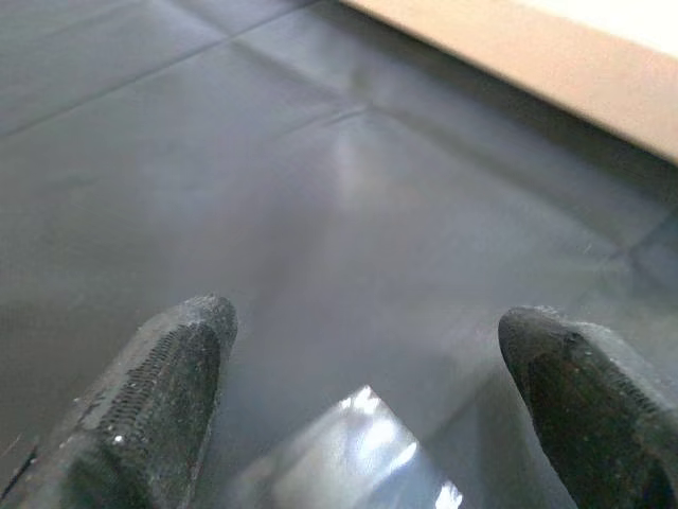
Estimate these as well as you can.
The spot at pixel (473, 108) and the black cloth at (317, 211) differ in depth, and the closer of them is the black cloth at (317, 211).
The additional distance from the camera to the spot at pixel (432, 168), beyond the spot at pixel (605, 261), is 2.9 cm.
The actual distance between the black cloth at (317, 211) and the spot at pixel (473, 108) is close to 9.0 cm.
